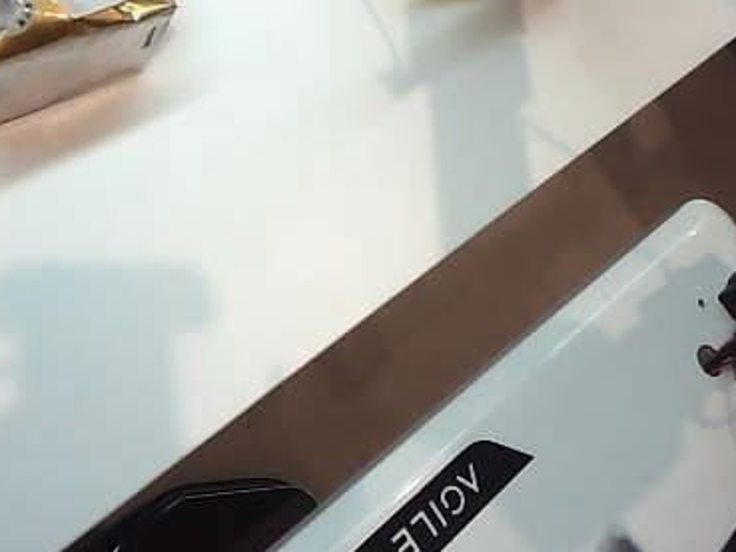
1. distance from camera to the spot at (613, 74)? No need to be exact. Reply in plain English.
Seen from the camera, the spot at (613, 74) lies at a depth of 61 cm.
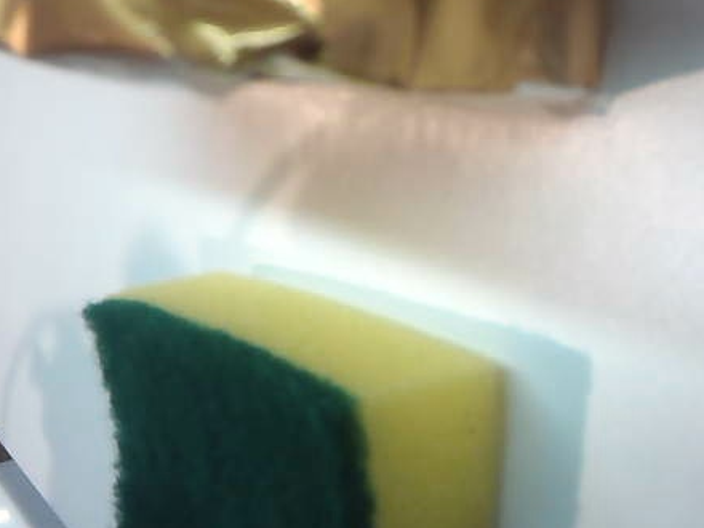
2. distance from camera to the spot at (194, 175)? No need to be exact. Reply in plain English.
Seen from the camera, the spot at (194, 175) lies at a depth of 15 cm.
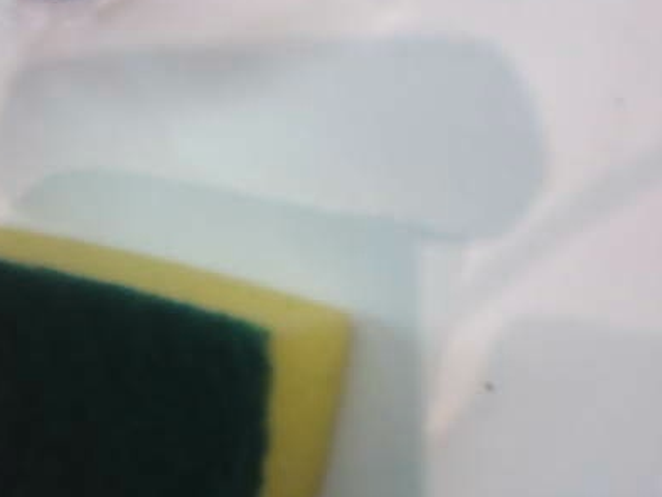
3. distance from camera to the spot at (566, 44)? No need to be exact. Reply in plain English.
Seen from the camera, the spot at (566, 44) lies at a depth of 10 cm.
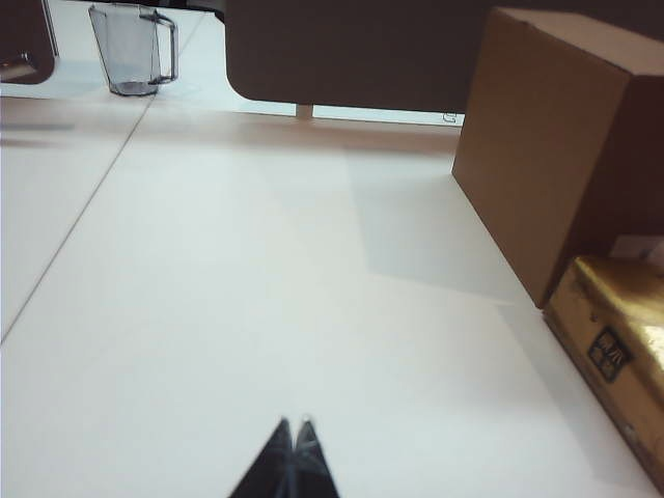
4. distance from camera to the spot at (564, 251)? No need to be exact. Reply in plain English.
Seen from the camera, the spot at (564, 251) lies at a depth of 33 cm.
